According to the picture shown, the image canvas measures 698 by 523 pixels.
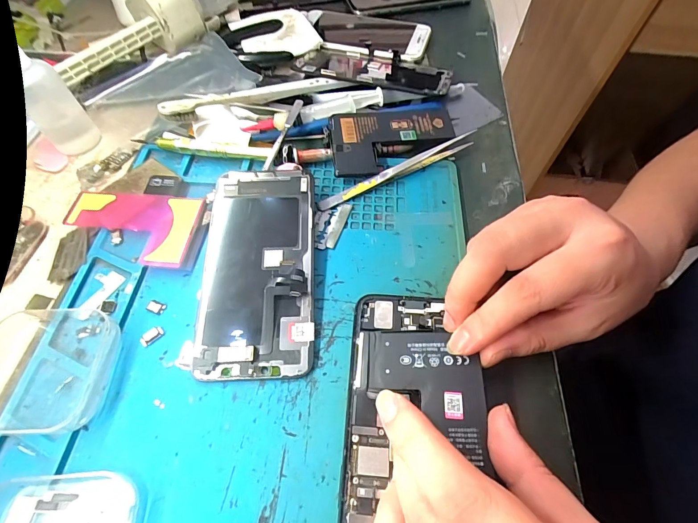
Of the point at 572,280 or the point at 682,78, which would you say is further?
the point at 682,78

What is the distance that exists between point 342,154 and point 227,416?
0.617ft

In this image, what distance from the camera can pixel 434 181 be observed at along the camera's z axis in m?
0.265

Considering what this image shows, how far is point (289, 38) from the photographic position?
35.6 cm

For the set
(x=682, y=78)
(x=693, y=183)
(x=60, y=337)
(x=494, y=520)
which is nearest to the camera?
(x=494, y=520)

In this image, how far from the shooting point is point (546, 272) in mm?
164

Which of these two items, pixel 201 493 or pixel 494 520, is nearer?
pixel 494 520

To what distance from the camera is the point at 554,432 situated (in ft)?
0.593

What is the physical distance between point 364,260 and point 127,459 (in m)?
0.165

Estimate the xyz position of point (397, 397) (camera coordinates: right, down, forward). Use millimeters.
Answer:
(20, 55, 144)

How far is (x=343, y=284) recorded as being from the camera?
0.223 m

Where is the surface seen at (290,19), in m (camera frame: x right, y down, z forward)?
(-0.060, -0.249, 0.364)

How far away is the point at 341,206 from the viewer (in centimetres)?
25.3

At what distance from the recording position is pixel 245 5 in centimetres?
40.4

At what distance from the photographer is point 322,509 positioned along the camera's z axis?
16.4cm

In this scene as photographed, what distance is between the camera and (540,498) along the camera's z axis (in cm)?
13.9

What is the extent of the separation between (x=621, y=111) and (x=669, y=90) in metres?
0.135

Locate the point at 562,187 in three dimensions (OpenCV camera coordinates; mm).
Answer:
(554, -192, 917)

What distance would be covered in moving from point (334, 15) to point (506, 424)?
1.391 feet

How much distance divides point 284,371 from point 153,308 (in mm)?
90

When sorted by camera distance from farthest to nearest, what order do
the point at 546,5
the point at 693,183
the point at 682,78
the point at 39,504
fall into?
the point at 682,78, the point at 546,5, the point at 693,183, the point at 39,504

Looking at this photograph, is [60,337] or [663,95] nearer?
[60,337]

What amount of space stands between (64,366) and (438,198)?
0.252 meters
